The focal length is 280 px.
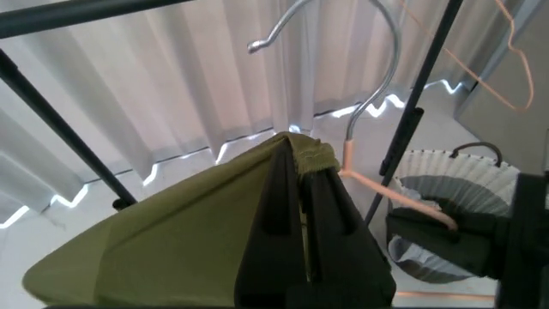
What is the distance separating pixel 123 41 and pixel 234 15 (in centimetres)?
43.9

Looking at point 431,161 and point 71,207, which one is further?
point 71,207

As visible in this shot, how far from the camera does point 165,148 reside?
5.115 feet

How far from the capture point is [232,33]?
1165mm

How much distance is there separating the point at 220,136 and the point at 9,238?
1.170 meters

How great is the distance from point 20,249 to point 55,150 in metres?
0.517

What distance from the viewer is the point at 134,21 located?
1.002m

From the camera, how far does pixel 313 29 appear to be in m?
1.201

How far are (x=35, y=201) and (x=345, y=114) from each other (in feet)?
5.857

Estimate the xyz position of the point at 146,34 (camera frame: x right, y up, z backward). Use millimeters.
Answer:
(-490, 461, -1052)

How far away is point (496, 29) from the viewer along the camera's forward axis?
58.84 inches

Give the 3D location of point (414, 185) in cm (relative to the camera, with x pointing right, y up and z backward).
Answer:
(56.7, -12.3, -112.0)

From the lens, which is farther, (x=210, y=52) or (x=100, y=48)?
(x=210, y=52)

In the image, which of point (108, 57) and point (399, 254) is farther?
point (108, 57)

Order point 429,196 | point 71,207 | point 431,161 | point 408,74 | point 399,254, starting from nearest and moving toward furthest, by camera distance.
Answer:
point 399,254
point 431,161
point 429,196
point 71,207
point 408,74

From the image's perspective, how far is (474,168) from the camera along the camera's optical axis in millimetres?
973

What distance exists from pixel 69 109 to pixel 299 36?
1.028 m

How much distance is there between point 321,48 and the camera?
53.05 inches

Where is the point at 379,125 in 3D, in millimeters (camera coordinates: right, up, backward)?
(639, 180, -1686)

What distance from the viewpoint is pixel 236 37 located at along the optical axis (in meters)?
1.186

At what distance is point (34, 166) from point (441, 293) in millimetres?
1857

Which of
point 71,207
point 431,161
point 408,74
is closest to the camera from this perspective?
point 431,161

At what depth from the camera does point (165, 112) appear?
136.3 cm
